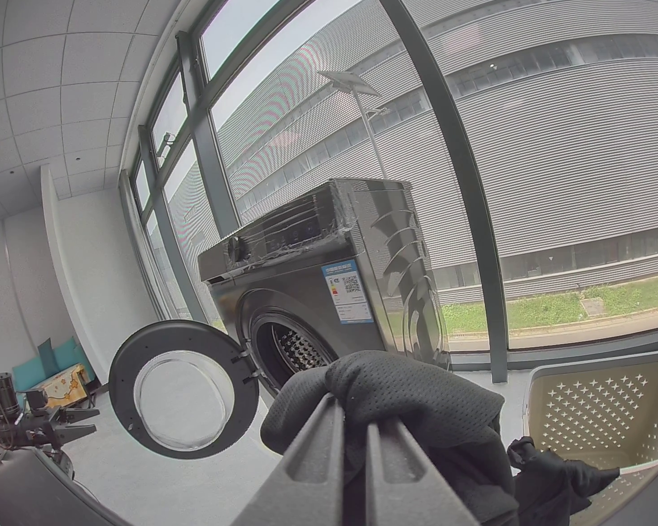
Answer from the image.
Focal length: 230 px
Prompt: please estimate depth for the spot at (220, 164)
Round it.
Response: 5 ft from the camera.

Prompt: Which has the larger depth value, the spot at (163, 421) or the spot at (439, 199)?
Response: My answer is the spot at (439, 199).

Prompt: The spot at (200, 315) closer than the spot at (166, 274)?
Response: Yep

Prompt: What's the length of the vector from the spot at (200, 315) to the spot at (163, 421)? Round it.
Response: They're about 8 ft apart.

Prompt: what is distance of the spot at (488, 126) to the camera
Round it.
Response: 2 ft, roughly.

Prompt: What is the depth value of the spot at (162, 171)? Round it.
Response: 7 ft, roughly.

